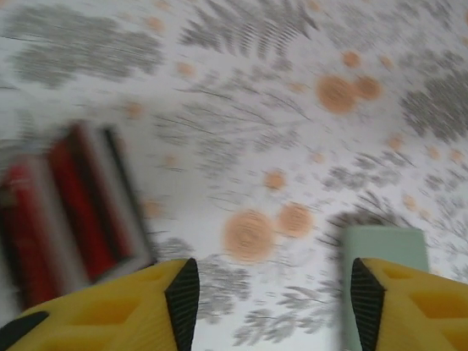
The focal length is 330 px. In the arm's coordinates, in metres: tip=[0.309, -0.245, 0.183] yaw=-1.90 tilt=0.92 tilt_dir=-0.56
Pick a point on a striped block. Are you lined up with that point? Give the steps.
Striped block: pixel (67, 207)
Going straight down, the gripper lands at: (209, 293)
Gap right in the image ≈ -0.090 m
Gap up in the image ≈ 0.043 m
Image right, in the arm's axes = (cos(yaw), sin(yaw)) = (cos(-1.90), sin(-1.90)) = (-0.323, -0.946)
Image up, in the arm's axes = (-sin(yaw), cos(yaw)) = (0.946, -0.323)
Move = gap right * image right + gap up * image up = -0.090 * (-0.323, -0.946) + 0.043 * (0.946, -0.323) = (0.070, 0.071) m
Target = tip + move = (0.309, -0.245) + (0.070, 0.071) = (0.379, -0.174) m
Distance to move = sqrt(0.070^2 + 0.071^2) = 0.100 m
Lined up (within 0.02 m)? 0.100 >= 0.02, so no
